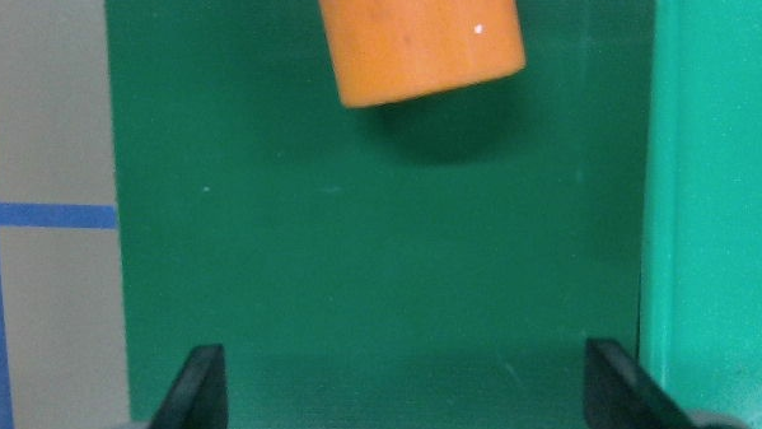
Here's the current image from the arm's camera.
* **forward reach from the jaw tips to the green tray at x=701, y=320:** 7.6 centimetres
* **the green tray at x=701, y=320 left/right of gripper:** Right
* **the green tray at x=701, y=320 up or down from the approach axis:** Down
